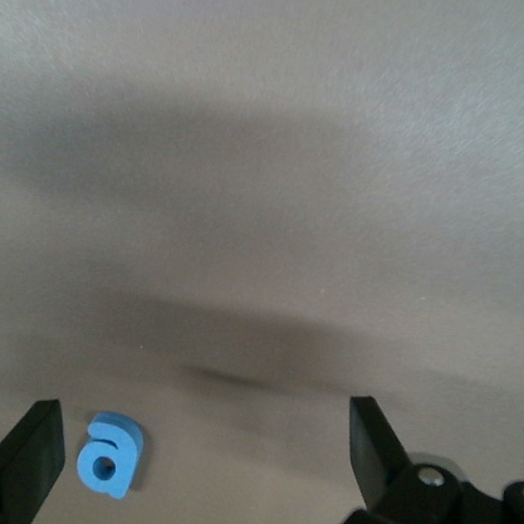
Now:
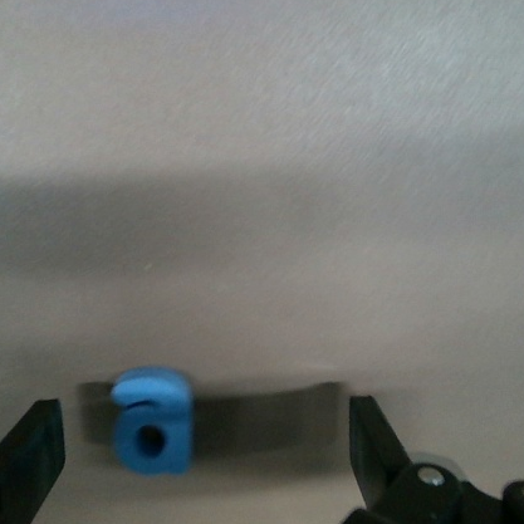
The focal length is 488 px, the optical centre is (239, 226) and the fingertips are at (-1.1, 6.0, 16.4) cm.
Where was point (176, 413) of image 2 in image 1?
[127, 456]
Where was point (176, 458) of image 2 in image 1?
[119, 485]
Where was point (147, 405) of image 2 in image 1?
[109, 443]
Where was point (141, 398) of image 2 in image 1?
[105, 438]
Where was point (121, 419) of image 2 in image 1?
[87, 447]
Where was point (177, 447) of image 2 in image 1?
[122, 478]
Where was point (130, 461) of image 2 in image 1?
[85, 477]
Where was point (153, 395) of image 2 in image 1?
[115, 438]
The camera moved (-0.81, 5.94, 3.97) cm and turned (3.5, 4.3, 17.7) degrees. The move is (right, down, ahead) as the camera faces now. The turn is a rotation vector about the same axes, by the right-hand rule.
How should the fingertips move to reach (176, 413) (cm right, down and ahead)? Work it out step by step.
Match in image 1: (127, 456)
Lens distortion: small
Corrected for the turn = (127, 456) rotated by (-3.5, -4.3, -17.7) degrees = (168, 527)
Shift in y = 527 - 413 = 114 px
Pixels from centre = 527 - 226 = 301 px
Depth = (focal length * move down - pixels from centre * move ahead) / shift = (488 * 5.94 - 301 * 3.97) / 114 = (2898.72 - 1194.97) / 114 = 1703.75 / 114 = 14.9 cm
Right of the camera = (x - centre x) * depth / focal length = (176 - 239) * 14.9 / 488 = -1.9 cm
Down from the camera = (y - centre y) * depth / focal length = (413 - 226) * 14.9 / 488 = 5.7 cm
Offset = (right, down, depth) - fingertips = (-1.9, 5.7, 14.9) - (-1.1, 6.0, 16.4) = (-0.8, -0.3, -1.5) cm
Between the fingers? yes
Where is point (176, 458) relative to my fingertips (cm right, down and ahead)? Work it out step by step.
Match in image 1: (119, 485)
Lens distortion: small
Corrected for the turn = (119, 485) rotated by (-3.5, -4.3, -17.7) degrees = (169, 560)
Shift in y = 560 - 458 = 102 px
Pixels from centre = 560 - 226 = 334 px
Depth = (focal length * move down - pixels from centre * move ahead) / shift = (488 * 5.94 - 334 * 3.97) / 102 = (2898.72 - 1325.98) / 102 = 1572.74 / 102 = 15.4 cm
Right of the camera = (x - centre x) * depth / focal length = (176 - 239) * 15.4 / 488 = -2.0 cm
Down from the camera = (y - centre y) * depth / focal length = (458 - 226) * 15.4 / 488 = 7.3 cm
Offset = (right, down, depth) - fingertips = (-2.0, 7.3, 15.4) - (-1.1, 6.0, 16.4) = (-0.9, 1.3, -1.0) cm
Between the fingers? maybe
